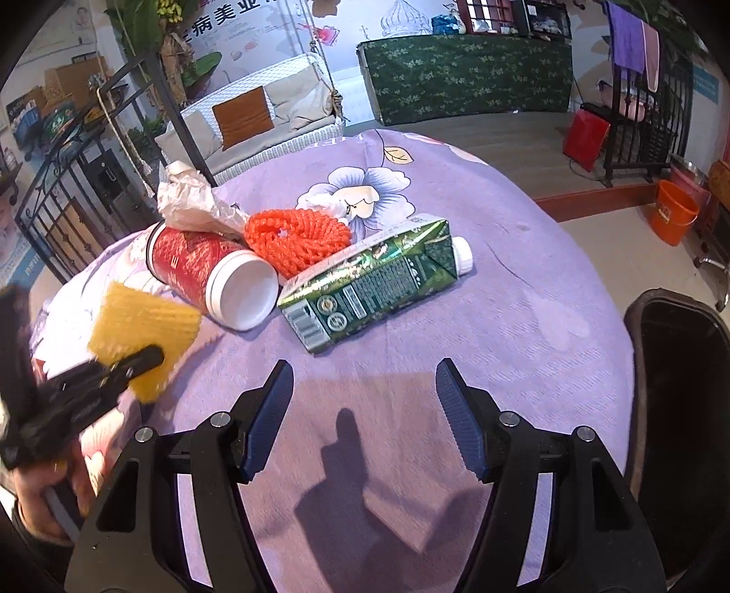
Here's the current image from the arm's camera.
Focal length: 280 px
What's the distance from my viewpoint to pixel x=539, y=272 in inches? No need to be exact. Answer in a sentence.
Pixel x=539, y=272 lies at roughly 7 inches from the camera.
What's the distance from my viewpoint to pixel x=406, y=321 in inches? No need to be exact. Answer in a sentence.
Pixel x=406, y=321 lies at roughly 8 inches from the camera.
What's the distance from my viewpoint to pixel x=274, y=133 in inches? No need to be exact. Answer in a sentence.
Pixel x=274, y=133 lies at roughly 53 inches from the camera.
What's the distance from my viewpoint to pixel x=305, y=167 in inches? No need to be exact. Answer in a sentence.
Pixel x=305, y=167 lies at roughly 15 inches from the camera.
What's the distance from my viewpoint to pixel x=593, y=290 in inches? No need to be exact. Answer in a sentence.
Pixel x=593, y=290 lies at roughly 6 inches from the camera.
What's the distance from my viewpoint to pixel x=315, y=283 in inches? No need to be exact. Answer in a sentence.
Pixel x=315, y=283 lies at roughly 7 inches from the camera.
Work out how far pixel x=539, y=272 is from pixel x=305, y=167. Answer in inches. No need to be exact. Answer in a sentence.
From pixel x=539, y=272 to pixel x=305, y=167 it is 14 inches.
